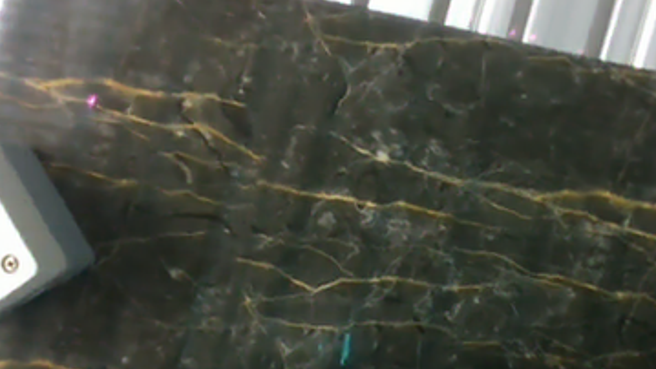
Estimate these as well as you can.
Q: Distance of point 505,174 from the lens? Give it in inches. No need to be exact. Reply in plain English.
A: The range from the camera to point 505,174 is 16 inches.
Q: Now find how far point 552,185 is from point 572,353. Give it in inches. No need to be exact. Reply in plain English.
A: distance from point 572,353 to point 552,185 is roughly 3 inches
Q: If I'm looking through this camera, how far away is point 209,298? Give it in inches. No need to be exact. Reply in plain English.
A: The range from the camera to point 209,298 is 17 inches.
Q: What's the camera depth reading for point 159,200? Give it in inches. No need to be exact. Reply in plain English.
A: Point 159,200 appears at a camera distance of 17 inches.
